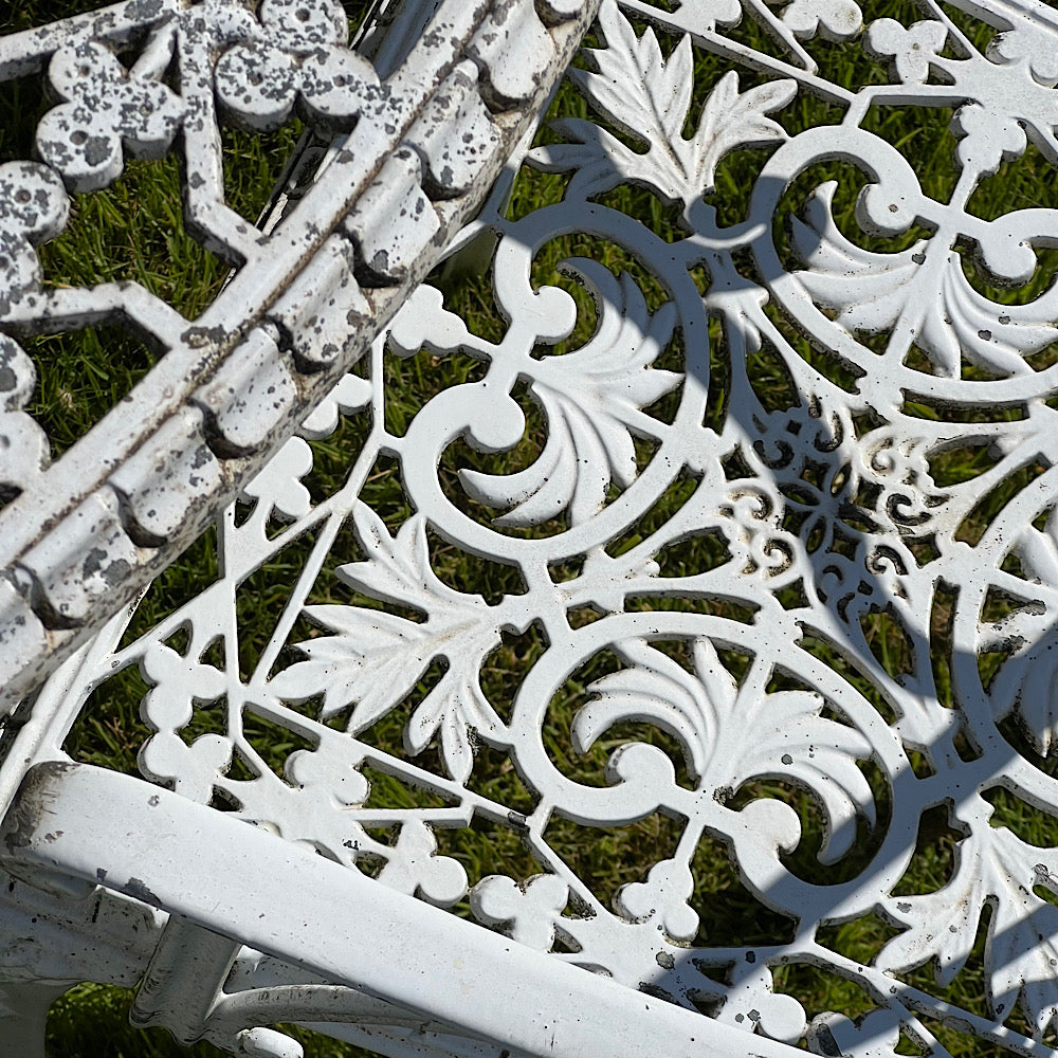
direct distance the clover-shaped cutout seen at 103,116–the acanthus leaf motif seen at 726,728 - 36.5 cm
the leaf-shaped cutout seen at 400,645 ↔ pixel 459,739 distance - 4.9 cm
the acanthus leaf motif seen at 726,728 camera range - 83.6 cm
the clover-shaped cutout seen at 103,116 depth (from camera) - 64.7 cm
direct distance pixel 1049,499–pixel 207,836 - 41.2 cm
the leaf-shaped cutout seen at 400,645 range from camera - 84.9 cm
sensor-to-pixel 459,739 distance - 83.3 cm
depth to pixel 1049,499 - 88.9 cm
